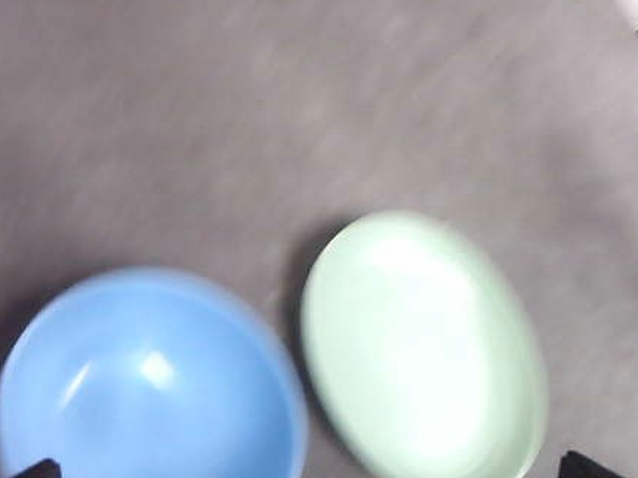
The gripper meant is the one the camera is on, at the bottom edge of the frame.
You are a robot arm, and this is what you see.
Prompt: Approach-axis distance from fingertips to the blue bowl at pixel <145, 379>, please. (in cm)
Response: 20.7 cm.

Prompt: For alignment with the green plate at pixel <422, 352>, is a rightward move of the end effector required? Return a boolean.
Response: True

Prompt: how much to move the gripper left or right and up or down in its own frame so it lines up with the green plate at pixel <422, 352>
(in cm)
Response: 7.6 cm right, 12.0 cm down.

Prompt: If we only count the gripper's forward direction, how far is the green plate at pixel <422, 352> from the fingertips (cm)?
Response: 32.6 cm.

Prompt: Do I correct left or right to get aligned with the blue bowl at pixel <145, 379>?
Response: Left.

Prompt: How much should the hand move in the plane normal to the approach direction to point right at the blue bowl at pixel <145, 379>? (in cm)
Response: 8.7 cm left, 8.2 cm down.

